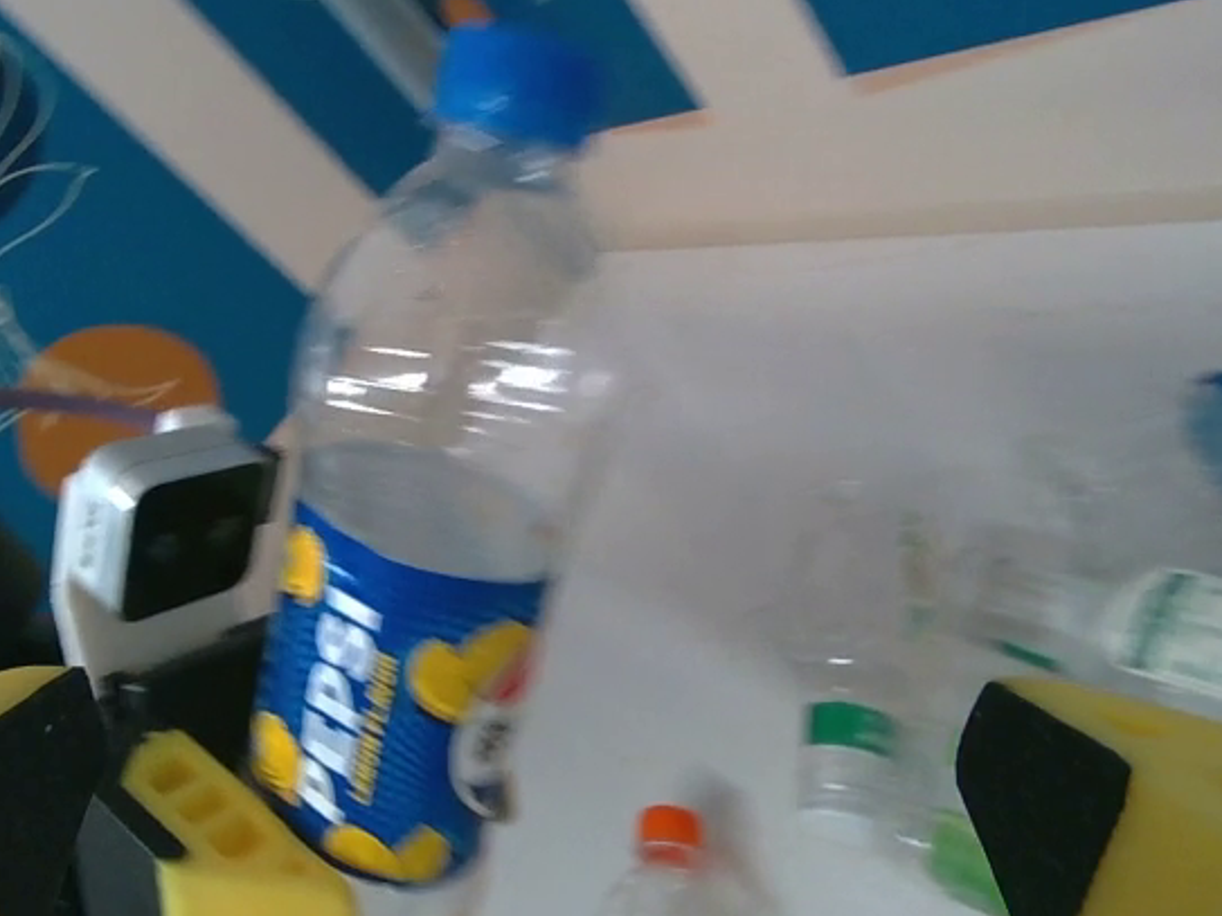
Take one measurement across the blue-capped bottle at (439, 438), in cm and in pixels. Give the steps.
Physical span ≈ 16.8 cm
Opposite edges: (340, 868), (533, 32)
Apparent span = √((533 - 340)² + (868 - 32)²) = 858 px
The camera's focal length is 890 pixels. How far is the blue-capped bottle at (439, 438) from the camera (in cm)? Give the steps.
Distance = focal length · physical span / apparent span = 890 · 16.8 / 858 = 17.4 cm
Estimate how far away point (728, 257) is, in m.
0.75
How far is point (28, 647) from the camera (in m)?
0.27
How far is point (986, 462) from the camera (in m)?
0.46
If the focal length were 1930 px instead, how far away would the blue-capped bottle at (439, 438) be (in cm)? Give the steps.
Distance = focal length · physical span / apparent span = 1930 · 16.8 / 858 = 37.8 cm
